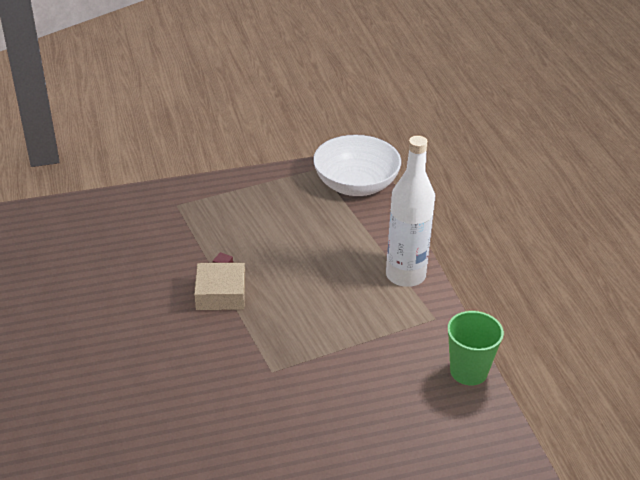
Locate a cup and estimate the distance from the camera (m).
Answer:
[476,337], 1.723 m

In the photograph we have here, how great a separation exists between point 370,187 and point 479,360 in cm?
51.7

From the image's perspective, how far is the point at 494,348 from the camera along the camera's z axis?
1.642 meters

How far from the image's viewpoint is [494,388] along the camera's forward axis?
1.699 m

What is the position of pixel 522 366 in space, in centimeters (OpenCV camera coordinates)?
(56.1, 35.1, 281.0)

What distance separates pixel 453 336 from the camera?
5.591 ft

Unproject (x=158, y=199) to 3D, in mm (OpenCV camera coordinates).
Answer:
(-332, -83, 2084)

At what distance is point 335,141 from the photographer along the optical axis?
2160mm

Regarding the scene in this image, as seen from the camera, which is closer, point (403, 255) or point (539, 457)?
point (539, 457)

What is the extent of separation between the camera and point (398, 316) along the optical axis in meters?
1.828

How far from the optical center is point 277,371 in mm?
1721

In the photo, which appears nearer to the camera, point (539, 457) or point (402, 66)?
point (539, 457)

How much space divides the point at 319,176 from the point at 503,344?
1.034 m

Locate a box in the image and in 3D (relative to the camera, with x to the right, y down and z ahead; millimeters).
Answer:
(220, 286), at (-179, 84, 1823)

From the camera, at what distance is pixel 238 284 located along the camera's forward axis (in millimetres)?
1827

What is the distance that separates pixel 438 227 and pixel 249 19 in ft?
5.130

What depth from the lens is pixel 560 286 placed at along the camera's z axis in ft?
10.062

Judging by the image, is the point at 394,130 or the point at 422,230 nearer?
the point at 422,230

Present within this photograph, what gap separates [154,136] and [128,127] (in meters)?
0.116
